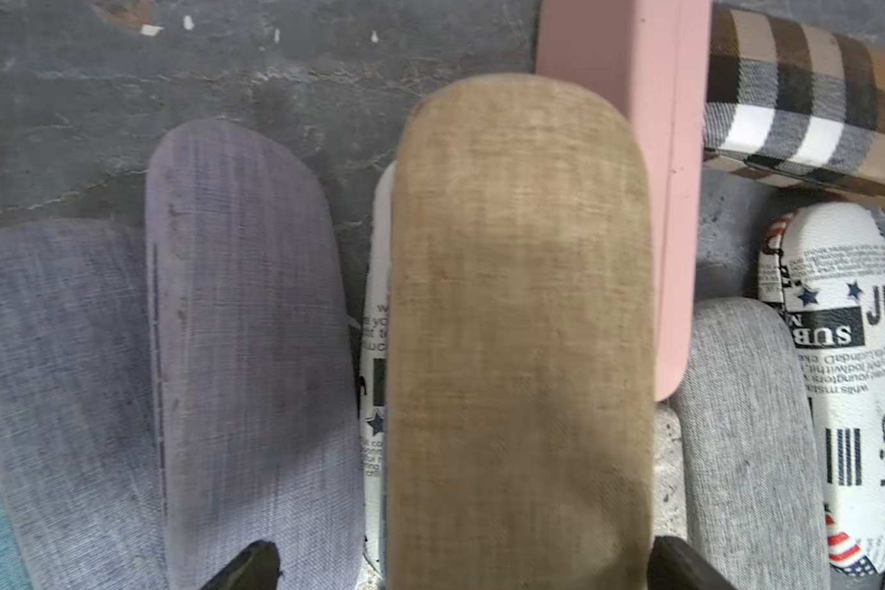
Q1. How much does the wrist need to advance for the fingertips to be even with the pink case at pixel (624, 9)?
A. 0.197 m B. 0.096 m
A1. B.

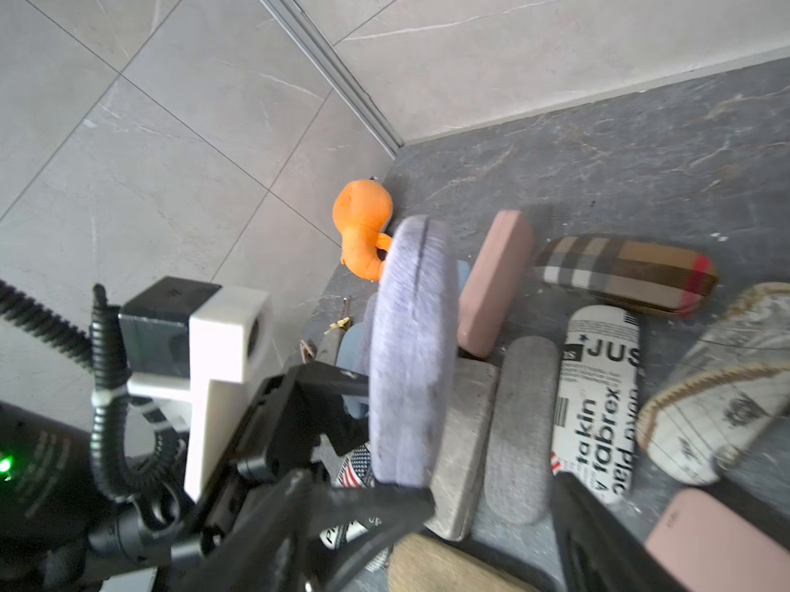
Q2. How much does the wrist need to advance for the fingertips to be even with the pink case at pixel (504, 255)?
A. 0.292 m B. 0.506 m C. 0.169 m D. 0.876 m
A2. A.

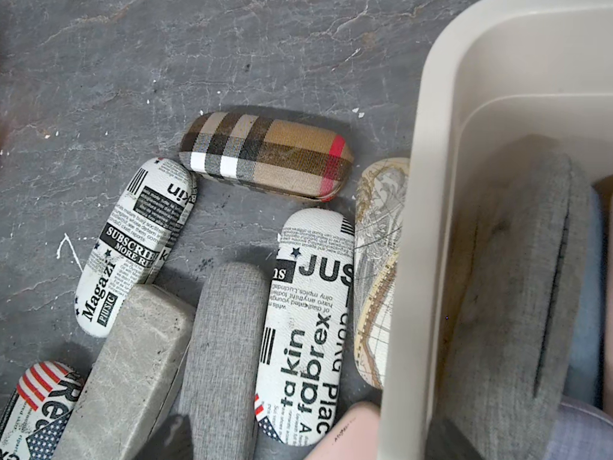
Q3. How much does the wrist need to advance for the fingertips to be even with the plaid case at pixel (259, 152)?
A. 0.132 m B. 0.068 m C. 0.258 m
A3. C.

